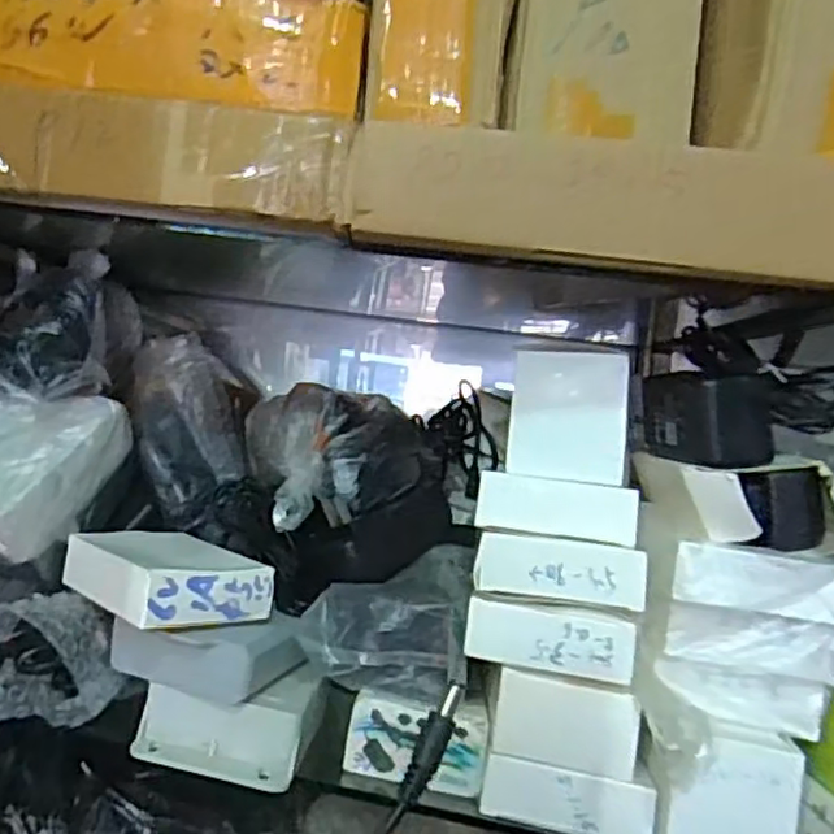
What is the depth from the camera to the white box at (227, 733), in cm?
42.5
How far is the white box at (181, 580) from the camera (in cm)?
44.6
